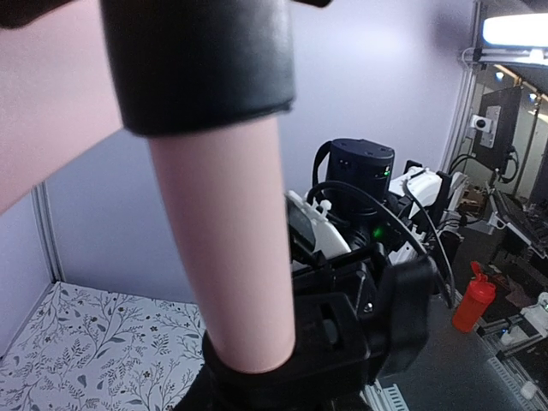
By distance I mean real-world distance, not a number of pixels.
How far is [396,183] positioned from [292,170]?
29.4cm

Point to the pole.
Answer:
(232, 258)

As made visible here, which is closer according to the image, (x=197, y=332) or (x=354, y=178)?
(x=354, y=178)

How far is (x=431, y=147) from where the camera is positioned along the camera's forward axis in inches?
26.17

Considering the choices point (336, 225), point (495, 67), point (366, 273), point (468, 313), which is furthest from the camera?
point (468, 313)

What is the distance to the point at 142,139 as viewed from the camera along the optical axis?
0.58 metres

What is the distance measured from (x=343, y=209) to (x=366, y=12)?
0.53 meters

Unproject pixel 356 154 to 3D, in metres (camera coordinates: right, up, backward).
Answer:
(0.069, 0.038, -0.229)

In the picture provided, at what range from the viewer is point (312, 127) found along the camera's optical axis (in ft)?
2.02

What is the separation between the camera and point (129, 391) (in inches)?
16.68

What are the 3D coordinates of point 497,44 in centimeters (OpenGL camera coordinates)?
(45.8, 31.6, -40.7)

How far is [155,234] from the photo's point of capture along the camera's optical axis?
0.66 meters

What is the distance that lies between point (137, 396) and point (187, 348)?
0.16 metres

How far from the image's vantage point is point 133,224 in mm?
647

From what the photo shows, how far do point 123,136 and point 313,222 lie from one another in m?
0.54

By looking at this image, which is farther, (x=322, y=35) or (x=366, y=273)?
(x=322, y=35)

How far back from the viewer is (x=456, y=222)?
0.72 m

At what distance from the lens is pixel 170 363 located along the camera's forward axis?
1.679 ft
